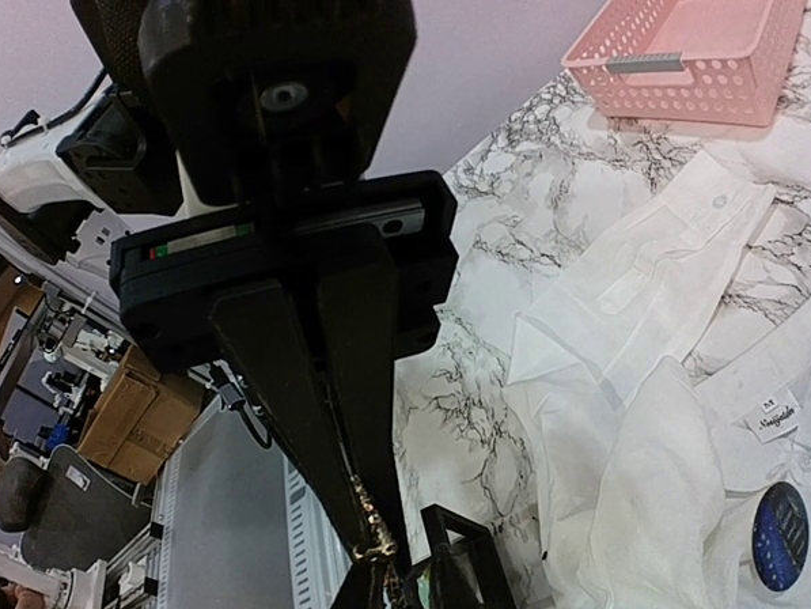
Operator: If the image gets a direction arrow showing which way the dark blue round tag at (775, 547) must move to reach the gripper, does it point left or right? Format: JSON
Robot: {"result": "left"}
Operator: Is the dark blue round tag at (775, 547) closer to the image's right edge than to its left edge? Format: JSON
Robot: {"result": "yes"}
